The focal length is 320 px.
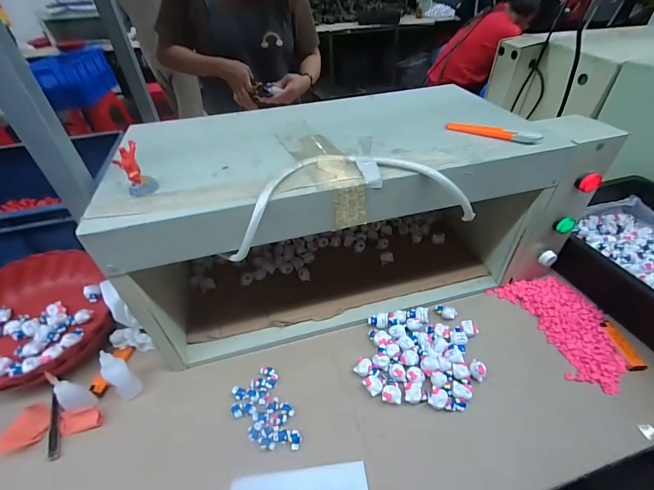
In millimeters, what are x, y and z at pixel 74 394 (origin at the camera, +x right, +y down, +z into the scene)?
(-344, 203, 436)

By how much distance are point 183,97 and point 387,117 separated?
2270 mm

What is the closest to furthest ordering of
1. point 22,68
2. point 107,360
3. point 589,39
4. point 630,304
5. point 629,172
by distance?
point 22,68, point 107,360, point 630,304, point 629,172, point 589,39

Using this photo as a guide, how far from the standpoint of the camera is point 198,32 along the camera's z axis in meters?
0.96

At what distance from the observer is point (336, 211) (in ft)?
1.25

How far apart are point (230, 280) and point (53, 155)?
0.34 metres

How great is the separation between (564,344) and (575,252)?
18.3 cm

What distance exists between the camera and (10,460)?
42.4 cm

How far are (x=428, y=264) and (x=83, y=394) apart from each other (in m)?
0.59

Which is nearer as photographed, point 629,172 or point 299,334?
point 299,334

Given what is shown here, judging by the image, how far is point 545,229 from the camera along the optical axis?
517 millimetres

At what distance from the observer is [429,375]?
0.46 m

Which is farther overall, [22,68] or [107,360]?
[107,360]

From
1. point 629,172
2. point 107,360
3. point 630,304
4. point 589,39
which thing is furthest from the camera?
point 589,39

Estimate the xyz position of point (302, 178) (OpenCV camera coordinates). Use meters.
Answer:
(-0.029, -0.077, 0.375)

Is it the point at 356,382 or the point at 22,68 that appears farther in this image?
the point at 356,382

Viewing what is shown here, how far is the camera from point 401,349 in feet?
1.62

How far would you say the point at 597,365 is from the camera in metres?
0.46

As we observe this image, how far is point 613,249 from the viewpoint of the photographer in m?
0.61

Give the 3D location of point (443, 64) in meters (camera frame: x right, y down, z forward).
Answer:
(0.516, -0.806, 1.428)

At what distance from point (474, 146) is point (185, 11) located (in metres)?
0.94

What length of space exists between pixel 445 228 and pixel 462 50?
3.592 feet

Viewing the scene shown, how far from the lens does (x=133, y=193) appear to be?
1.189 feet
